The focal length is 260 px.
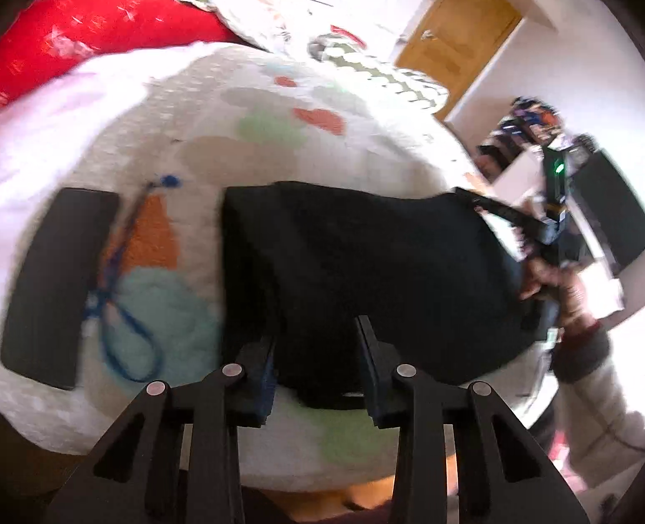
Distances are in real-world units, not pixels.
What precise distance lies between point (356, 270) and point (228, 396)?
140 millimetres

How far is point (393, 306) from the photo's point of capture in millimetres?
193

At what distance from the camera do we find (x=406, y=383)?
7.1cm

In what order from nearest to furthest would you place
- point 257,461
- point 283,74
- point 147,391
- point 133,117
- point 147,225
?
point 147,391
point 257,461
point 147,225
point 133,117
point 283,74

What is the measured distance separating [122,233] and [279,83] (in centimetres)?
37.8

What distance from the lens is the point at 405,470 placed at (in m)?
0.044

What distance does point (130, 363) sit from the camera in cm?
11.2

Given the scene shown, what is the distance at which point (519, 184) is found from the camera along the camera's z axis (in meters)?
1.276

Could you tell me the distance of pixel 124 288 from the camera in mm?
132

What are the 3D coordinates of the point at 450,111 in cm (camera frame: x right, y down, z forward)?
(162.8, -189.0, 254.1)

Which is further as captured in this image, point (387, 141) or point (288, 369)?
point (387, 141)

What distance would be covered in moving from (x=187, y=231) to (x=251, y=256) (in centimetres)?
5.9

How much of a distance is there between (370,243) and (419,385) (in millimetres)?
151

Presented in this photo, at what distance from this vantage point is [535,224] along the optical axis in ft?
0.622

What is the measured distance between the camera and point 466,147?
236.0cm

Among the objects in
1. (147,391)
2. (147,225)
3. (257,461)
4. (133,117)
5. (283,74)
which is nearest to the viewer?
(147,391)

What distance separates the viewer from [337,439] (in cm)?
14.3

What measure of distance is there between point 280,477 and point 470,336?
0.210m

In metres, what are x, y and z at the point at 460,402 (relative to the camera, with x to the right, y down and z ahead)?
(0.044, 0.044, 0.064)

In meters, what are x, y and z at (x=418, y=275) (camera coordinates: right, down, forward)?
(0.085, 0.012, 0.217)

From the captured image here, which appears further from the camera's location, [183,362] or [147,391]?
[183,362]

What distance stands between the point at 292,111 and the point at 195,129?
6.24 inches
